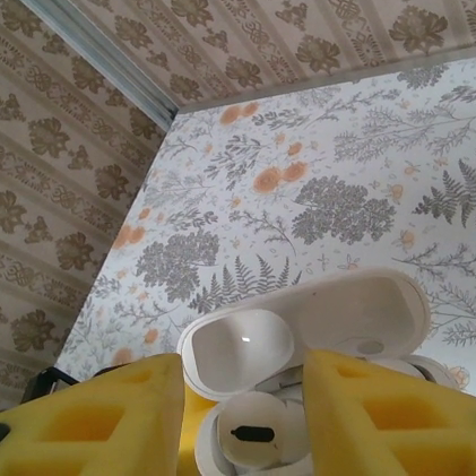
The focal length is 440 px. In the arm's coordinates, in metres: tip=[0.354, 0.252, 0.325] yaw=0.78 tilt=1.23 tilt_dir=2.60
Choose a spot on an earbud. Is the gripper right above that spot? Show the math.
Earbud: at (264, 432)
Spot straight below the gripper: (277, 389)
Error right in the image ~ -0.006 m
Error up in the image ~ -0.009 m
Image right, in the arm's axes = (cos(yaw), sin(yaw)) = (cos(0.78), sin(0.78)) = (0.711, 0.703)
Image up, in the arm's axes = (-sin(yaw), cos(yaw)) = (-0.703, 0.711)
Move = error right * image right + error up * image up = -0.006 * (0.711, 0.703) + (-0.009) * (-0.703, 0.711) = (0.002, -0.011) m
Goal = tip + move = (0.354, 0.252) + (0.002, -0.011) = (0.356, 0.241) m
Length of the move = sqrt(0.002**2 + (-0.011)**2) = 0.011 m
Lined up (within 0.02 m)? 0.011 < 0.02, so yes
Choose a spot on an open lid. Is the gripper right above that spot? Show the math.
Open lid: at (326, 323)
Spot straight below the gripper: (277, 389)
Error right in the image ~ 0.016 m
Error up in the image ~ 0.011 m
Image right, in the arm's axes = (cos(yaw), sin(yaw)) = (cos(0.78), sin(0.78)) = (0.711, 0.703)
Image up, in the arm's axes = (-sin(yaw), cos(yaw)) = (-0.703, 0.711)
Move = error right * image right + error up * image up = 0.016 * (0.711, 0.703) + 0.011 * (-0.703, 0.711) = (0.004, 0.019) m
Goal = tip + move = (0.354, 0.252) + (0.004, 0.019) = (0.358, 0.271) m
Length of the move = sqrt(0.004**2 + 0.019**2) = 0.019 m
Lined up (within 0.02 m)? 0.019 < 0.02, so yes
